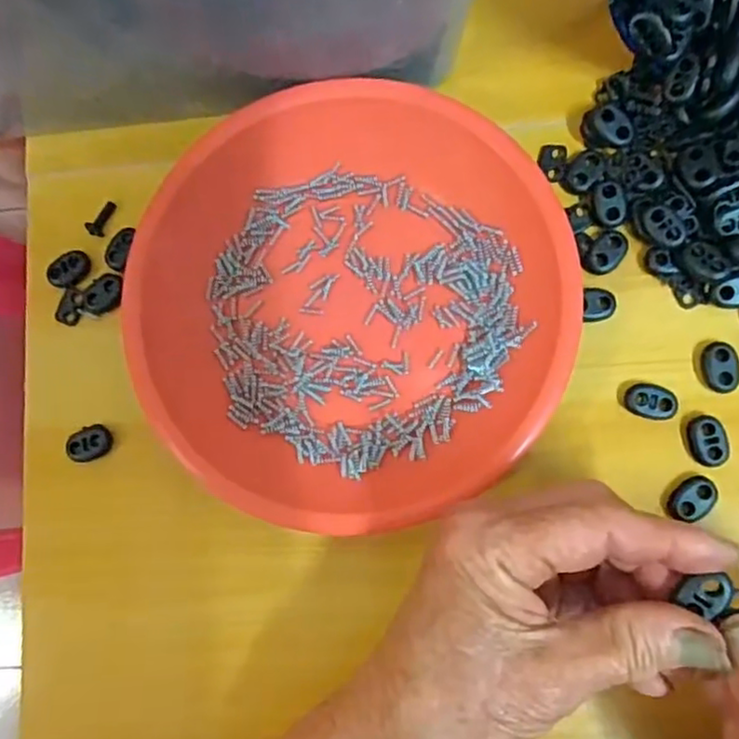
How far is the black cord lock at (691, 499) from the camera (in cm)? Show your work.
Opposite edges: (666, 499), (717, 499)
Real size ≈ 2.2 cm
Size in the image = 717 - 666 = 51 px
Focal length ≈ 640 px
Distance = focal length · real size / size in the image = 640 · 2.2 / 51 = 27.6 cm
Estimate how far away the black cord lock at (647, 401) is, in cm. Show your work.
Opposite edges: (623, 394), (678, 408)
Real size ≈ 2.5 cm
Size in the image = √((678 - 623)² + (408 - 394)²) = 57 px
Distance = focal length · real size / size in the image = 640 · 2.5 / 57 = 28.1 cm
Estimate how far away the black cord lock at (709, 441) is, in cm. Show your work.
Opposite edges: (707, 415), (707, 467)
Real size ≈ 2.2 cm
Size in the image = 467 - 415 = 52 px
Distance = focal length · real size / size in the image = 640 · 2.2 / 52 = 27.1 cm
